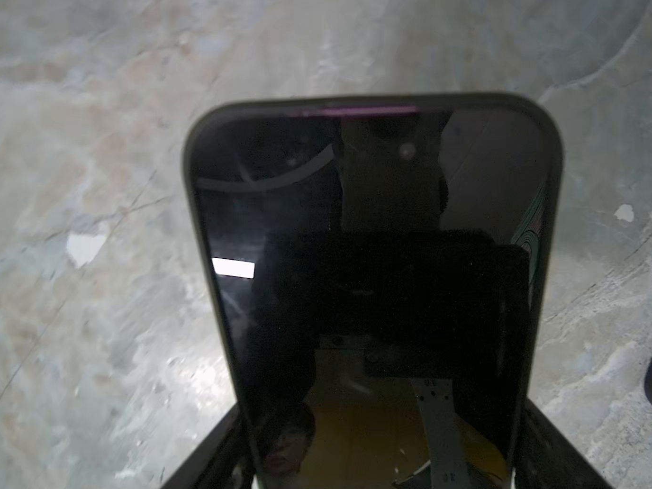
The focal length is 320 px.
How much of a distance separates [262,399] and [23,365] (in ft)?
0.549

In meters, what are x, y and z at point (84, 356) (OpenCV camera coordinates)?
(-0.115, 0.051, 0.182)

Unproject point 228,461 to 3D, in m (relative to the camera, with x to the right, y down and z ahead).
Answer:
(-0.022, 0.048, 0.082)

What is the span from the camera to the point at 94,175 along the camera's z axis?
0.163 meters

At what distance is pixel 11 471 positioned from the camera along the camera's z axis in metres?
0.203

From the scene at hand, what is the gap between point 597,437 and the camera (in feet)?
0.454

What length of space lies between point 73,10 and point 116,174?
63 mm

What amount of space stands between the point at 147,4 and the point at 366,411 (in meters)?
0.168

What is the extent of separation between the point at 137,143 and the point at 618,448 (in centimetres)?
26.3

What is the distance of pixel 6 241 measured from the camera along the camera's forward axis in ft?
0.585

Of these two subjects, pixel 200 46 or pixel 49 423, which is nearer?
pixel 200 46

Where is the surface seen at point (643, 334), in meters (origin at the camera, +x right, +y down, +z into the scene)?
(0.147, 0.040, 0.126)

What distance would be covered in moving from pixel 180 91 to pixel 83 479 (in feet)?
0.631

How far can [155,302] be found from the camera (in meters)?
0.170

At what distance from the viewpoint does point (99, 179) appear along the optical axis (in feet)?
0.536

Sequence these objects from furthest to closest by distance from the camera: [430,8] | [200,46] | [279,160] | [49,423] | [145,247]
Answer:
[49,423]
[145,247]
[200,46]
[430,8]
[279,160]

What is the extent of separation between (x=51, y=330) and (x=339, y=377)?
0.553 ft

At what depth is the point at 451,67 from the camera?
12.5 centimetres

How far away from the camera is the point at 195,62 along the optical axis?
0.145 m

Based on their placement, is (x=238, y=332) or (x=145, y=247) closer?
(x=238, y=332)

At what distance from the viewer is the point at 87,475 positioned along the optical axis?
0.195 m

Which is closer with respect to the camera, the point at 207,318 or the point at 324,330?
the point at 324,330

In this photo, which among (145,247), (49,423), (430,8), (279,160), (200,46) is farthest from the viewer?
(49,423)
